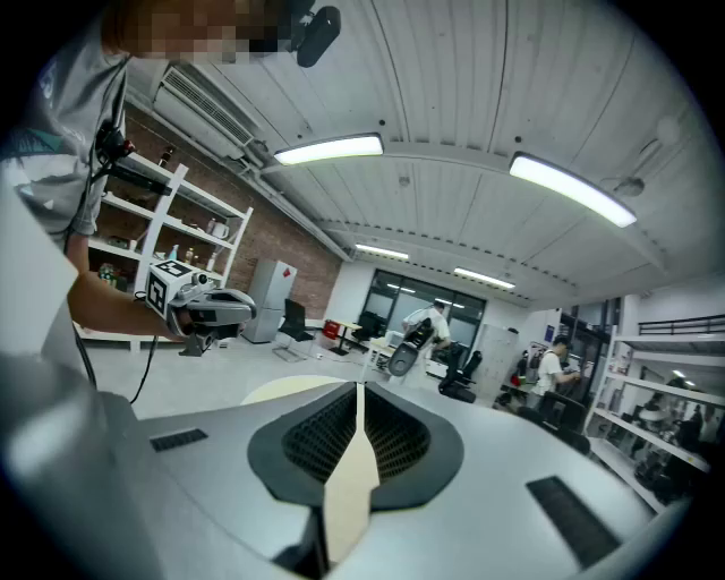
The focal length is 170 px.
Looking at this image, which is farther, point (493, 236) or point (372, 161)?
point (493, 236)

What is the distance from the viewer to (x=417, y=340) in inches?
83.21

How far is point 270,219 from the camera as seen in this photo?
2.75 metres

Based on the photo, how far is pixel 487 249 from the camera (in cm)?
254.9

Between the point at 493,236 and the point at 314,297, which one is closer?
the point at 493,236

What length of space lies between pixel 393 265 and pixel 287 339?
3.58 m

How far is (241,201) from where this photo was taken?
2.19 metres

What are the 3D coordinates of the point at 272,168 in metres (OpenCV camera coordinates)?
(-1.249, -1.870, 1.966)

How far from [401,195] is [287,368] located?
305.3 cm

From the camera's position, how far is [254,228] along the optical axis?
8.376 ft

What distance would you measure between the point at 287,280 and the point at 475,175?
309.1 centimetres

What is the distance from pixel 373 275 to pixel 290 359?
10.991 ft

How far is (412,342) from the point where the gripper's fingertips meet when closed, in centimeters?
222.6

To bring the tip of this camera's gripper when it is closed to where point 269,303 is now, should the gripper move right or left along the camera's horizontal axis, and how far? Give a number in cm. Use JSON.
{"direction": "left", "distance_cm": 152.5}

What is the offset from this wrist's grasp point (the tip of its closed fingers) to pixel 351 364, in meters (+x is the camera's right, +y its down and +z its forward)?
(-0.144, 1.334, 3.309)

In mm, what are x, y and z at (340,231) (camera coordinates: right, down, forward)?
(-447, -1581, 3929)

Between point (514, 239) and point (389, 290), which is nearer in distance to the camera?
point (514, 239)

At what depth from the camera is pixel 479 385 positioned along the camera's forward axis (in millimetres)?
3335

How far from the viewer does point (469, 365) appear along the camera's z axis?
2.52 meters

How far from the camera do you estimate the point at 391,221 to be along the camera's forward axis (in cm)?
311.4

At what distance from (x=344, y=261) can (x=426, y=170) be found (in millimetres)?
3996

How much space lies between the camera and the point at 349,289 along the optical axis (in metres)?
5.22

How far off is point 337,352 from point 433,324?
2396mm

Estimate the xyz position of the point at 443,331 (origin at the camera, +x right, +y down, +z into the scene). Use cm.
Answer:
(106.4, 42.7, 200.3)

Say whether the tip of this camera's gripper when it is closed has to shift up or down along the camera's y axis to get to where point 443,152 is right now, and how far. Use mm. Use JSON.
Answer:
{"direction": "up", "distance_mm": 1368}

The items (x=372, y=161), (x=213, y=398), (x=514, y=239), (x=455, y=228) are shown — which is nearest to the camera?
(x=213, y=398)

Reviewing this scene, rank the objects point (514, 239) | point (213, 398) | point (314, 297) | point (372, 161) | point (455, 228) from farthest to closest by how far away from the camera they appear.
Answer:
1. point (314, 297)
2. point (455, 228)
3. point (514, 239)
4. point (372, 161)
5. point (213, 398)
